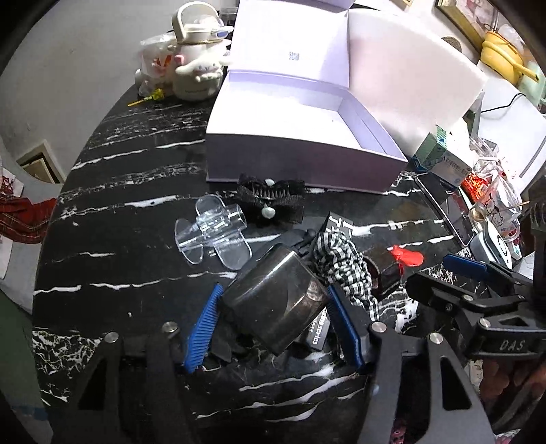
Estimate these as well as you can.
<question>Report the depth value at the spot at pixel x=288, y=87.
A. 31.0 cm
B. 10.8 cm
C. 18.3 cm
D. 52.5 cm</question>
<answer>A. 31.0 cm</answer>
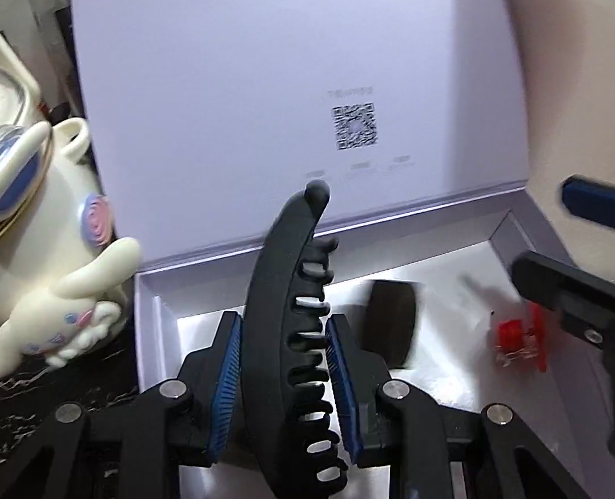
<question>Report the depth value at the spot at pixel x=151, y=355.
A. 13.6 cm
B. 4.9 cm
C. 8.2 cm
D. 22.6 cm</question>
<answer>A. 13.6 cm</answer>
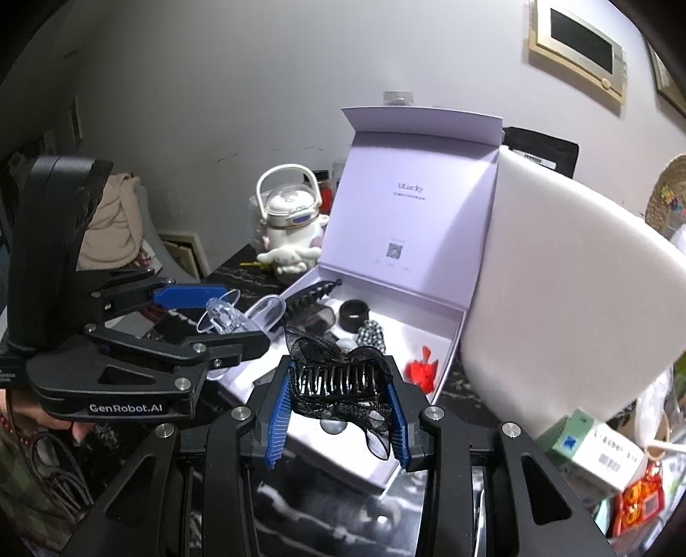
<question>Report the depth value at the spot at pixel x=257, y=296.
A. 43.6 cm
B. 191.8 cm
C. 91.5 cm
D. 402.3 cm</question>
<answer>A. 43.6 cm</answer>
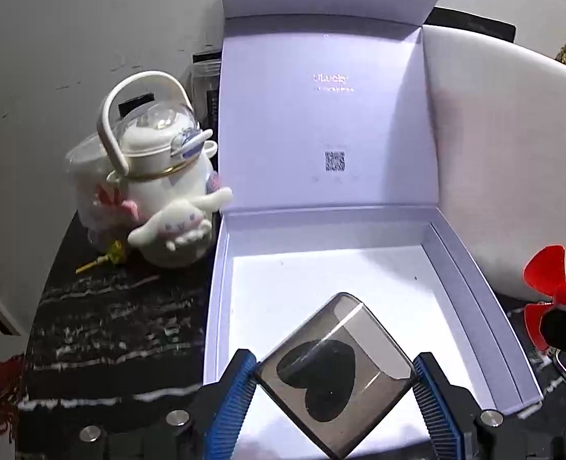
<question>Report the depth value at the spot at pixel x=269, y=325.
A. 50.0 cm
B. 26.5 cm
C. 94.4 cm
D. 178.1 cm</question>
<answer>B. 26.5 cm</answer>
